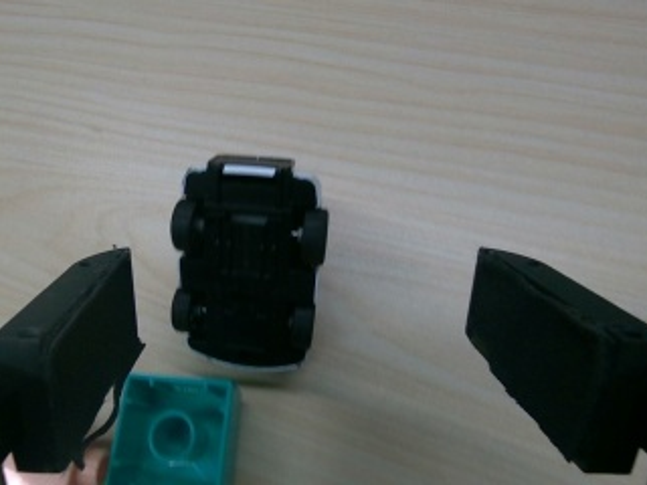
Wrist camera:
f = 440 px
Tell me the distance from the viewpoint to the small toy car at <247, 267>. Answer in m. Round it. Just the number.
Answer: 0.13
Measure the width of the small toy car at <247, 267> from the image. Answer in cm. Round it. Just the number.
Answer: 4
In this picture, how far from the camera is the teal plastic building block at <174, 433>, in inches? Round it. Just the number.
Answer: 5
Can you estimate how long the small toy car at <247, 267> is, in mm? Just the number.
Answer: 65
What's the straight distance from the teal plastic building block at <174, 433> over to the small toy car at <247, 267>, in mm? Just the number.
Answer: 52
